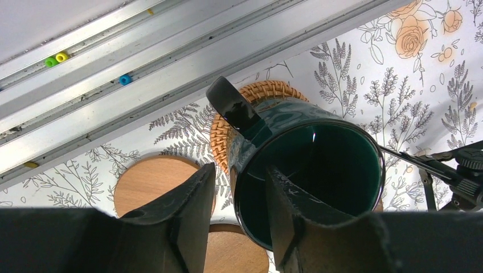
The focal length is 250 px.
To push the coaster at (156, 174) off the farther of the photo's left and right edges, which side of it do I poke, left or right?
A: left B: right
A
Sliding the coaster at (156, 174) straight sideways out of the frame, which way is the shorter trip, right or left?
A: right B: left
B
